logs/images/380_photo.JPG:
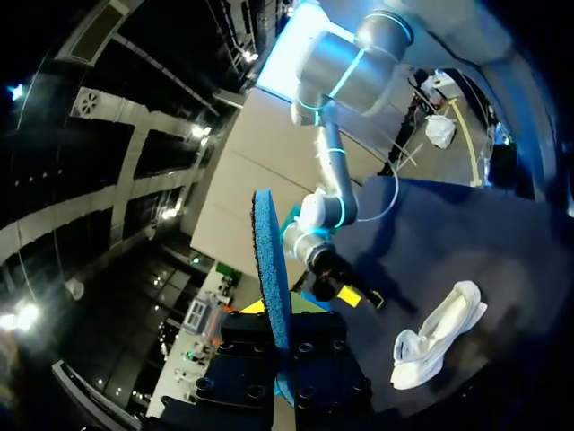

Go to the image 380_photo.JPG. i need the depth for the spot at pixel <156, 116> 10.8 ft
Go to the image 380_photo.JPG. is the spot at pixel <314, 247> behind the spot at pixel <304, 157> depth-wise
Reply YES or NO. NO
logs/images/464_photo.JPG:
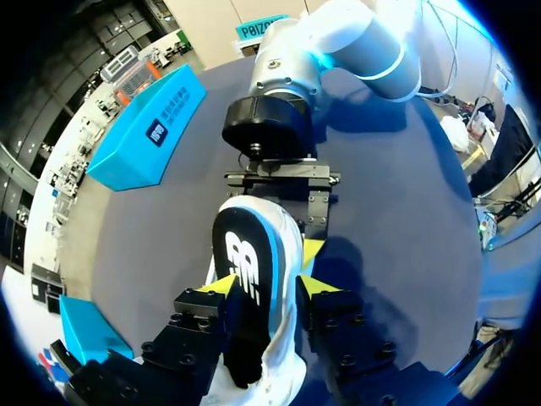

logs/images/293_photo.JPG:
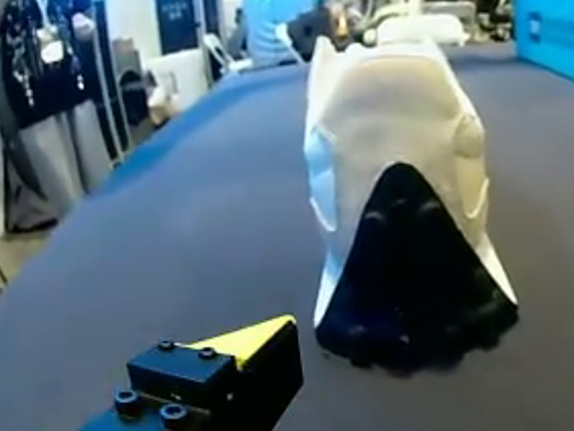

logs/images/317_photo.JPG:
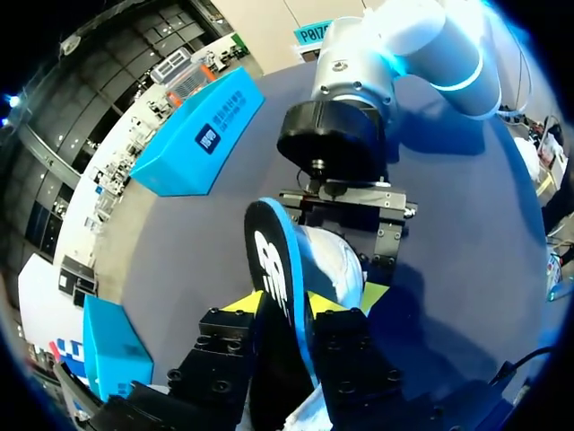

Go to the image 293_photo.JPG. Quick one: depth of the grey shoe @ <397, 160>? 0.5 ft
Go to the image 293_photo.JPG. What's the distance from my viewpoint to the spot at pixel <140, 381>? 0.3 ft
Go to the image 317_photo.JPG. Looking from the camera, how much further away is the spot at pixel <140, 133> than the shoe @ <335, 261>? 17.8 ft
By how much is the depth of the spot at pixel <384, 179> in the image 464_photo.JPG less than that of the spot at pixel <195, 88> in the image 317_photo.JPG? 6.4 ft
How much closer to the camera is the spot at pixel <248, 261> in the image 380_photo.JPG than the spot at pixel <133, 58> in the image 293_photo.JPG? 3.0 ft
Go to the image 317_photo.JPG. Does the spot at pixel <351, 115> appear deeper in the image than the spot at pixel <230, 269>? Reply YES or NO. NO
